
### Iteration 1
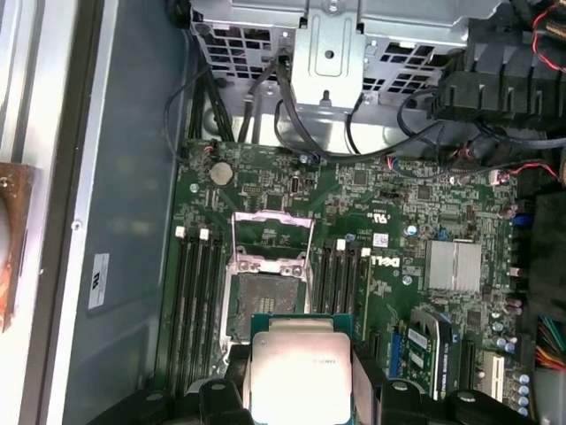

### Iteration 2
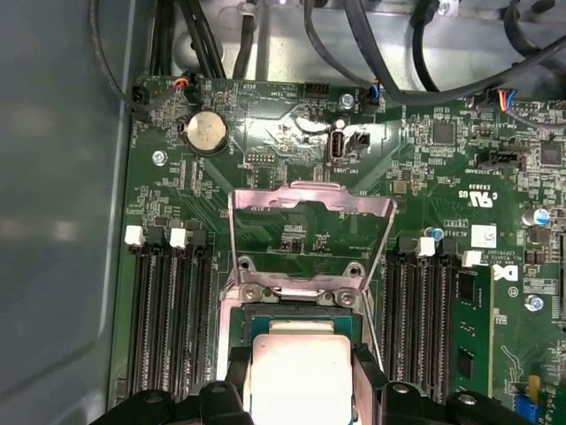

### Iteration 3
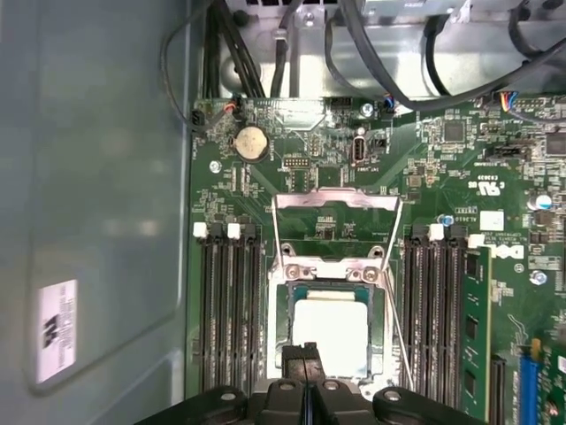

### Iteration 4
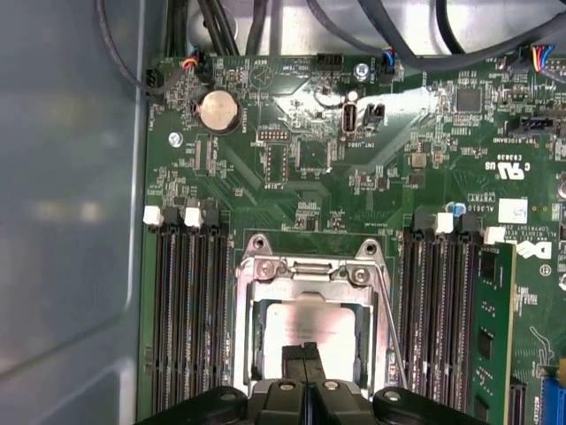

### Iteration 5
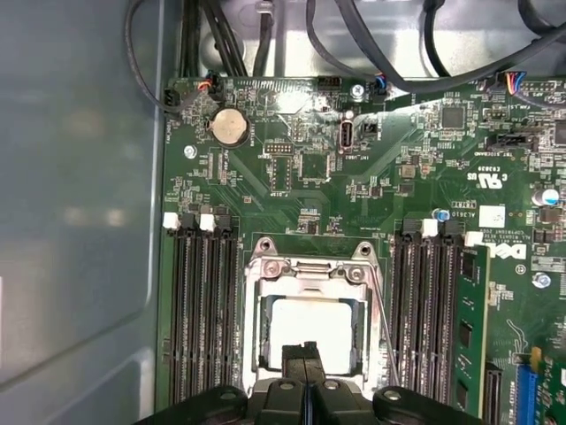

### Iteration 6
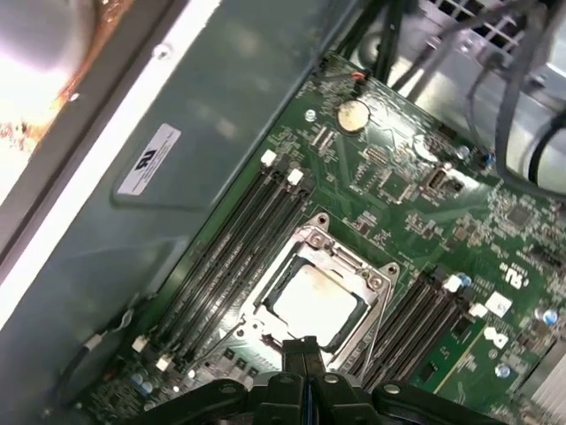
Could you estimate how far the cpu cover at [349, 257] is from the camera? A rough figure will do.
approximately 22 centimetres

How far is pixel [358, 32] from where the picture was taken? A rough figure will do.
approximately 25 centimetres

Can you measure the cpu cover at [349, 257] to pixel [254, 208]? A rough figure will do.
approximately 7 centimetres

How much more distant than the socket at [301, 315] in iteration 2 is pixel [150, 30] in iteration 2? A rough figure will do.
approximately 4 centimetres

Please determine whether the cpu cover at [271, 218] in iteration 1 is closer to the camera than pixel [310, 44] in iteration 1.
no

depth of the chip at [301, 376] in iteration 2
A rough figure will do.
approximately 15 centimetres

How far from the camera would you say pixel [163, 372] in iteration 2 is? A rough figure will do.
approximately 17 centimetres

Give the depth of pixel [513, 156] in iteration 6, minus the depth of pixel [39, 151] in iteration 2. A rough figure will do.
12 centimetres

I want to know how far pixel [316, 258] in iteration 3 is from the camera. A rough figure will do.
approximately 21 centimetres

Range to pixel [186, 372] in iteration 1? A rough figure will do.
approximately 30 centimetres

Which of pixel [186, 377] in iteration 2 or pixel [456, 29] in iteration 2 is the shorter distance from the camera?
pixel [186, 377] in iteration 2

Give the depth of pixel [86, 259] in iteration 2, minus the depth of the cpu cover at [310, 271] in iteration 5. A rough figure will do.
-4 centimetres

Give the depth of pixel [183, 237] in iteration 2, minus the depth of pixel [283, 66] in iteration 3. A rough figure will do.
-8 centimetres

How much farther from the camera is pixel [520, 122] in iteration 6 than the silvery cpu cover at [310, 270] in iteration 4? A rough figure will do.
6 centimetres

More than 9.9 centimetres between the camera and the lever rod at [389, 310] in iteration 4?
yes

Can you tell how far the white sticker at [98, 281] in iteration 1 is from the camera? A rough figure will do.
approximately 20 centimetres

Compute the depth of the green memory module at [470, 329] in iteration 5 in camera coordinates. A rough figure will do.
approximately 17 centimetres

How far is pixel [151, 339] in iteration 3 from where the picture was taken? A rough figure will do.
approximately 18 centimetres

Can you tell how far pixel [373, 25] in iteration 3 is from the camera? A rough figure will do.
approximately 23 centimetres

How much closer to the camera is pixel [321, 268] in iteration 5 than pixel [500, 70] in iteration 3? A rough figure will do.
3 centimetres

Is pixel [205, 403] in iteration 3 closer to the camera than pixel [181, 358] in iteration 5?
yes

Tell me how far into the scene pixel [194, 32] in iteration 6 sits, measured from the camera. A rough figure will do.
approximately 9 centimetres

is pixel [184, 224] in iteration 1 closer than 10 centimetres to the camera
no

